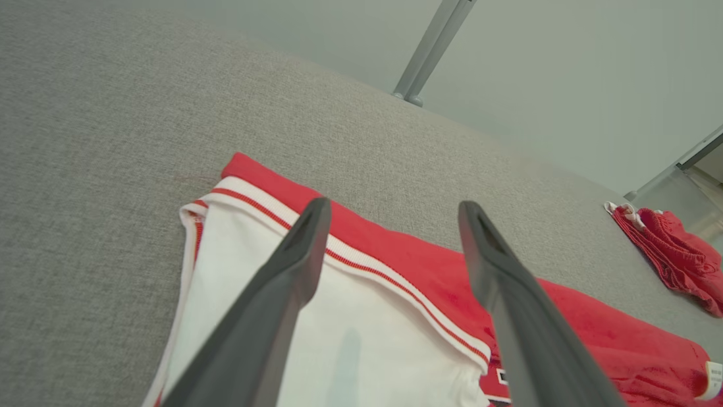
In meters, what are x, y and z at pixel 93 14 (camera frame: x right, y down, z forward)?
(-0.207, -0.147, 0.248)

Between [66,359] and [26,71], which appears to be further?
[26,71]

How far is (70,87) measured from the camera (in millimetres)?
191

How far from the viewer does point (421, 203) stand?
0.251 m

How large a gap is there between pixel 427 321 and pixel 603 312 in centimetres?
16.9

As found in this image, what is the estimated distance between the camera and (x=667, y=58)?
0.697 meters

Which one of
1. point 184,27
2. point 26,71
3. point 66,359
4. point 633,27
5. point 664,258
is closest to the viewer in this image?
point 66,359

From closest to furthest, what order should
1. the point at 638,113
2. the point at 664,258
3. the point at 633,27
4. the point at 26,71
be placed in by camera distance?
the point at 26,71
the point at 664,258
the point at 633,27
the point at 638,113

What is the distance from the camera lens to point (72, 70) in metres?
0.200

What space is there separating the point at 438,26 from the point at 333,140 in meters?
0.492

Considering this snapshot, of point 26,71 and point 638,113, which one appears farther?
point 638,113

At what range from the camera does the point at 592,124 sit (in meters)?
0.826

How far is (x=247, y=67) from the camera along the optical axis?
28.4cm

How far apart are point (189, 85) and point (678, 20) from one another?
0.980m

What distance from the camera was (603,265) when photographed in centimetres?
31.4

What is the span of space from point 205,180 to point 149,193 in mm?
28

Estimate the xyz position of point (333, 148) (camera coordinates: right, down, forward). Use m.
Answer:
(-0.021, -0.043, 0.252)

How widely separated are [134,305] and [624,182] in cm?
131.8

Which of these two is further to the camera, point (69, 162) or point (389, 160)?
point (389, 160)

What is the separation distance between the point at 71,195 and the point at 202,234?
67 mm

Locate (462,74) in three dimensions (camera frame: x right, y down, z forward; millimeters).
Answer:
(227, -289, 699)

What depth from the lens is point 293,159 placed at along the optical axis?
22.5 cm

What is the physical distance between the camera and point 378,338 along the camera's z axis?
0.495 ft
